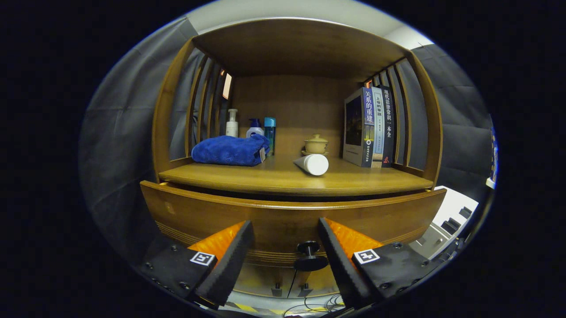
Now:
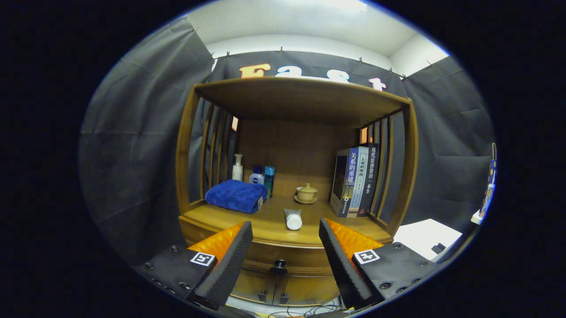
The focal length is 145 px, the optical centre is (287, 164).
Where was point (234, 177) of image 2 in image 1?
[228, 134]
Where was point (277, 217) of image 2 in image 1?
[287, 167]
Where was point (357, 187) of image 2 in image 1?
[378, 128]
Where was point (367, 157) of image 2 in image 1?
[381, 98]
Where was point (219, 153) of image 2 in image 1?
[210, 107]
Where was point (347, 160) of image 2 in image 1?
[362, 98]
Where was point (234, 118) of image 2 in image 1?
[227, 76]
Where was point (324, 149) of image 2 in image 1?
[329, 101]
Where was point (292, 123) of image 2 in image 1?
[291, 76]
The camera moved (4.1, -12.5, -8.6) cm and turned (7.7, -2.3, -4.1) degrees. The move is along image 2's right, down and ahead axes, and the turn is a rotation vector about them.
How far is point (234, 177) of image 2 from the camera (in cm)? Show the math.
Same point in image 1: (228, 134)
Lens distortion: too large to triangulate
Depth by eye ≈ 58.9 cm
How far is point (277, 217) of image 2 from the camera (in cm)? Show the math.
Same point in image 1: (287, 167)
Lens distortion: too large to triangulate
Depth by eye ≈ 40.1 cm
